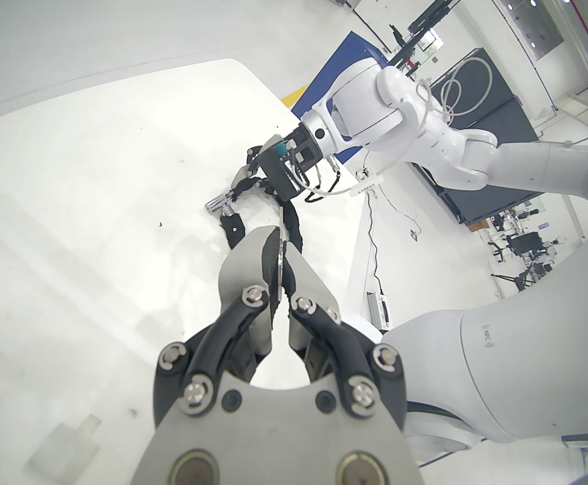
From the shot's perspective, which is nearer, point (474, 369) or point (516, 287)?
point (474, 369)

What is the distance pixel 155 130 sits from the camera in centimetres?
37.0

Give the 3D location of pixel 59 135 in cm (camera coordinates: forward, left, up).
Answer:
(27.3, 30.1, 15.0)

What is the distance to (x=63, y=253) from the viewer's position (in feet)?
0.75

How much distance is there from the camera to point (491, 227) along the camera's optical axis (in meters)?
4.86

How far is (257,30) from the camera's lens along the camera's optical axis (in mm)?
2460

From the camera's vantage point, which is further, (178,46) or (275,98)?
(178,46)

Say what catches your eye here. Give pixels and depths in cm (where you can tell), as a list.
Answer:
- small white block [67, 439]: 15.4 cm
- key [281, 232]
- chrome cylinder [216, 203]: 35.8 cm

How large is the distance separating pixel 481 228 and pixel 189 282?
5642 millimetres

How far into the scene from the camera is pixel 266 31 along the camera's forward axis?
2594 millimetres

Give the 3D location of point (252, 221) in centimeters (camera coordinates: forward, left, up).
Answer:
(41.0, 5.3, 4.6)

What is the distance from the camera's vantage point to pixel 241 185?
1.215 ft

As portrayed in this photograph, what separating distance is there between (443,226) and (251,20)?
12.791ft

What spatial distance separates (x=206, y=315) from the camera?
293mm

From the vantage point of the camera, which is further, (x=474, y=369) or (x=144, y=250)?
(x=474, y=369)

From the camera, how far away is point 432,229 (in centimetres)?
303.5

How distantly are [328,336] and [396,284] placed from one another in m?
2.07

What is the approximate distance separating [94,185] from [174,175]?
0.364ft
